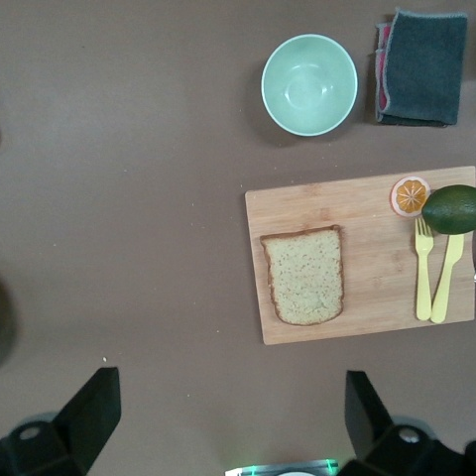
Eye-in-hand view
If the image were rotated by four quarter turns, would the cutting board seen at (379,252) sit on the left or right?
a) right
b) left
a
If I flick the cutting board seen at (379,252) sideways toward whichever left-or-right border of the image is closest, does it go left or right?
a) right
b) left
a
